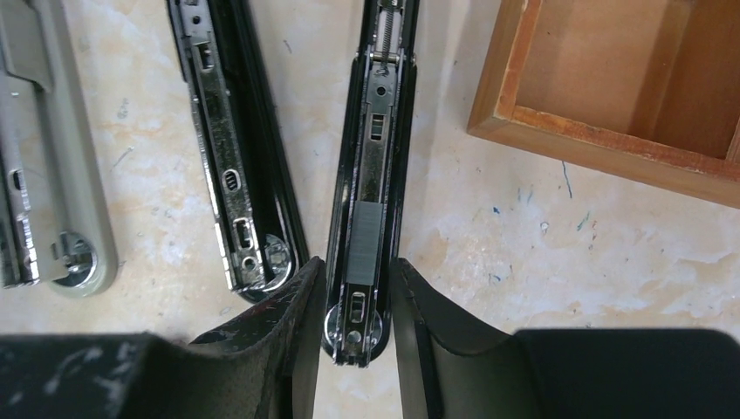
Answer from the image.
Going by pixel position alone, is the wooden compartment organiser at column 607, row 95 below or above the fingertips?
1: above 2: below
1: above
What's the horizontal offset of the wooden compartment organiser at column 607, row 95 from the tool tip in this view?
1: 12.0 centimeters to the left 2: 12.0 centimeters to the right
2: 12.0 centimeters to the right
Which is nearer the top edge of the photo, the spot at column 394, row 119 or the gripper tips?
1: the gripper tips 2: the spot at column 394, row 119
2: the spot at column 394, row 119
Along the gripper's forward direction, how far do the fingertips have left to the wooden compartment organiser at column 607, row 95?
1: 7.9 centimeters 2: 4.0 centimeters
1: 7.9 centimeters
